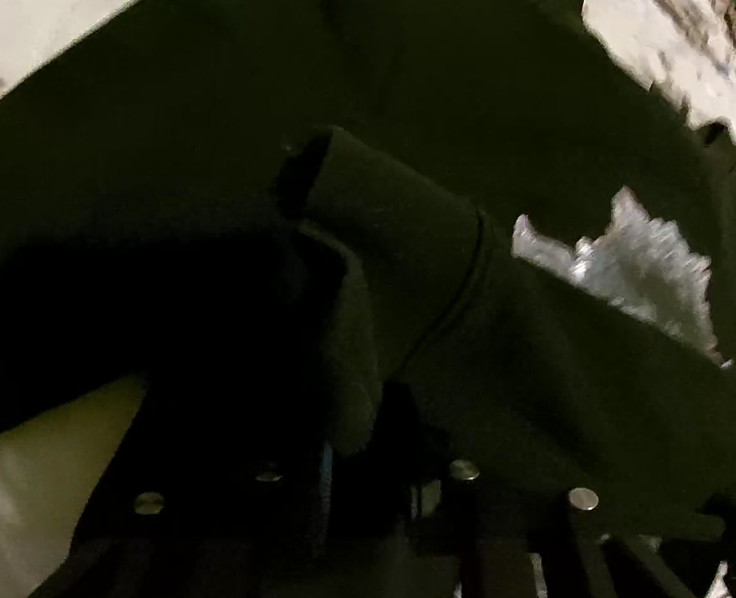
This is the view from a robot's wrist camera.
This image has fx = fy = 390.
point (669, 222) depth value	6.5 inches.
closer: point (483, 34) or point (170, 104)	Point (170, 104).
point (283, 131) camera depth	4.5 inches.
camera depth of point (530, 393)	4.8 inches.
